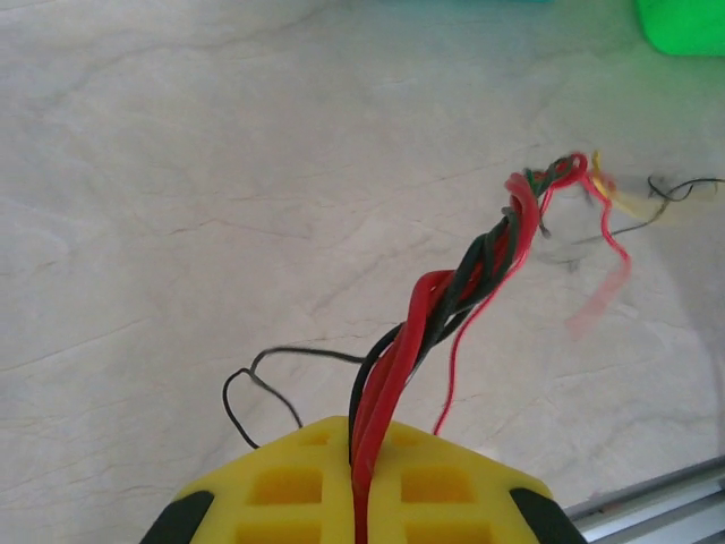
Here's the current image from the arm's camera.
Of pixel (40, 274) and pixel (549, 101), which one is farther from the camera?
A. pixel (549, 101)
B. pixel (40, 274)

A.

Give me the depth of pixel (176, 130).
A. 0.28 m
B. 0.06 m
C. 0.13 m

A.

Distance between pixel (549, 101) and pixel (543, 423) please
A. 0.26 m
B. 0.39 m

A.

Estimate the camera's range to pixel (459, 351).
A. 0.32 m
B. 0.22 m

A.

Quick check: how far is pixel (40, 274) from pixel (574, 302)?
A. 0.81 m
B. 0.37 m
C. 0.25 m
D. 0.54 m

B.

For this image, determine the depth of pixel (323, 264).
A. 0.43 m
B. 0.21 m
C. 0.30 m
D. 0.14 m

C.

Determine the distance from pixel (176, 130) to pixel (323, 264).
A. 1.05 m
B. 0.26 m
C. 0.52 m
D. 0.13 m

D.

